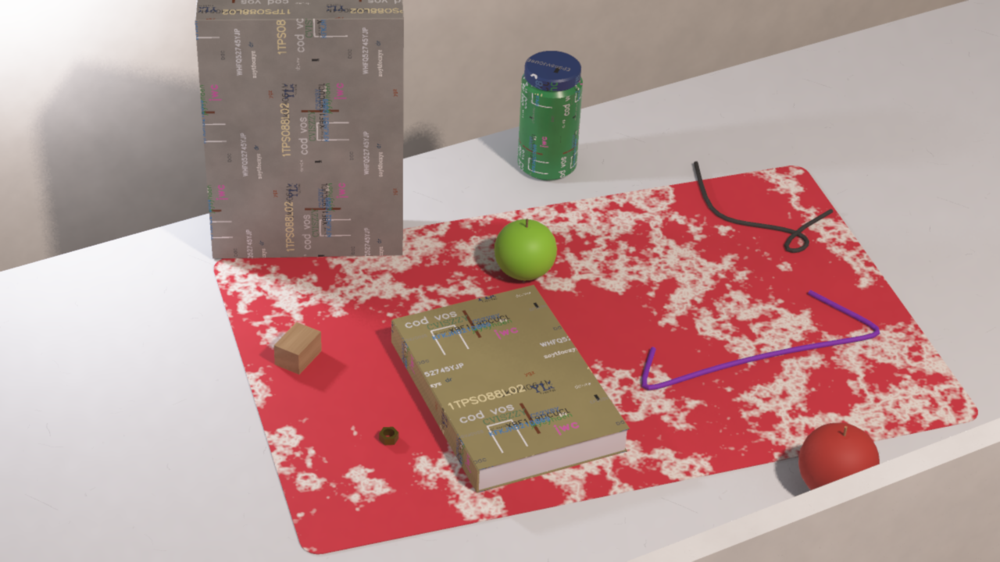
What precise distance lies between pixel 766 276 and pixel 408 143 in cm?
56.7

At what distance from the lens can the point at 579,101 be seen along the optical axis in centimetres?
212.7

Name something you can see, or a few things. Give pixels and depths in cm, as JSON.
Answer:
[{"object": "block", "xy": [298, 348], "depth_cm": 191.2}]

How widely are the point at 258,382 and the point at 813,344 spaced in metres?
0.547

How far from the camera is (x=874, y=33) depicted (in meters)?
2.433

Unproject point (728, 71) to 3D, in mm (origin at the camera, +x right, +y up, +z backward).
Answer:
(270, 248, -2358)

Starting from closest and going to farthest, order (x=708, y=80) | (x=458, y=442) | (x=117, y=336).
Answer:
(x=458, y=442), (x=117, y=336), (x=708, y=80)

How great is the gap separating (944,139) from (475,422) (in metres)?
0.741

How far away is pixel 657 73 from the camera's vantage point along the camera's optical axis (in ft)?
8.452

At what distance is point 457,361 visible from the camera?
74.74 inches

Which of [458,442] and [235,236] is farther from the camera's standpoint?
[235,236]

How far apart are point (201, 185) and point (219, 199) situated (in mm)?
328

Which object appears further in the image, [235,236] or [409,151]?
[409,151]

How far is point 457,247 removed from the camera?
2.081m

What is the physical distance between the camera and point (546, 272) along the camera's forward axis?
2029mm

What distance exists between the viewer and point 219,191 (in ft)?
6.552

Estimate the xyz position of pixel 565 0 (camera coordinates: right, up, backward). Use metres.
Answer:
(0.079, 0.342, -2.426)

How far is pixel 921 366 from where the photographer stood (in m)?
1.961
